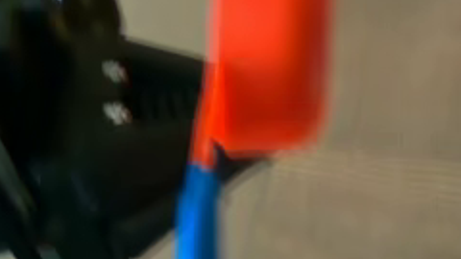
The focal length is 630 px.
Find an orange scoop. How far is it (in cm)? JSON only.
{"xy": [262, 104], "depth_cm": 15.8}
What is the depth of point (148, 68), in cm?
19.9
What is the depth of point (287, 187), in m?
0.834
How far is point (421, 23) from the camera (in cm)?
61.6
